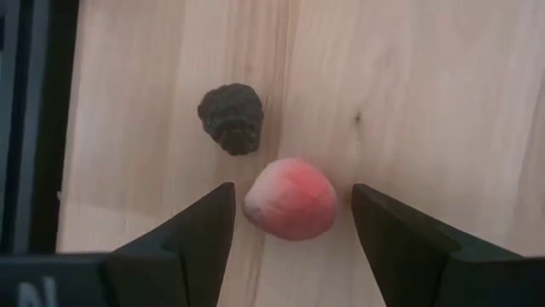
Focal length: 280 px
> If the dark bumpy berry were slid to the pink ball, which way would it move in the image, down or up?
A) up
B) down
B
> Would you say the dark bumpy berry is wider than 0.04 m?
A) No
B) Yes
A
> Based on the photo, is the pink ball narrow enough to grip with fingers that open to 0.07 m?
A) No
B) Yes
B
